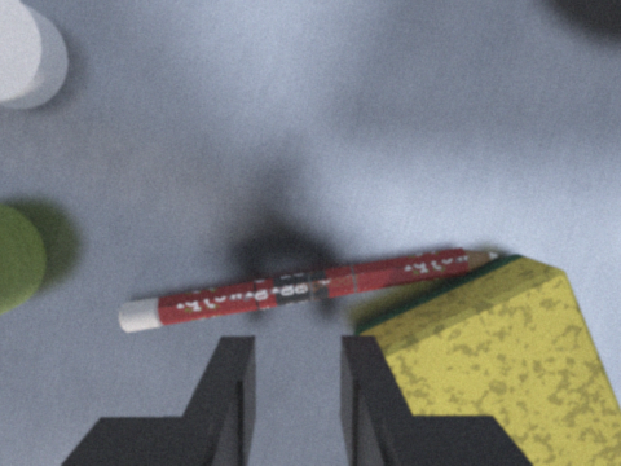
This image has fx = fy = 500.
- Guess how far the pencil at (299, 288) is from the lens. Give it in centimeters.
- roughly 17.0 centimeters
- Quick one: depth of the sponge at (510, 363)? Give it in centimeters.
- roughly 15.5 centimeters
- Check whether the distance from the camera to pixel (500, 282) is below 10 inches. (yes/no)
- yes
